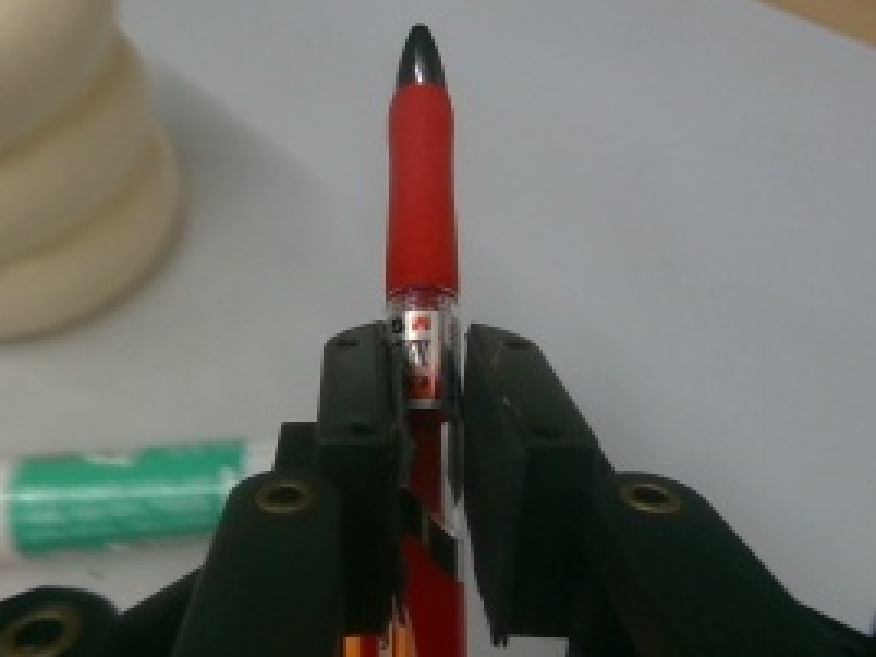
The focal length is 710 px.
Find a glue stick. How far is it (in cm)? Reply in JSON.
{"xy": [8, 511], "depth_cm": 16.6}
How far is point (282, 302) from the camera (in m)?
0.23
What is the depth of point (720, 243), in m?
0.23
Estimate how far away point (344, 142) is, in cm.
26.6
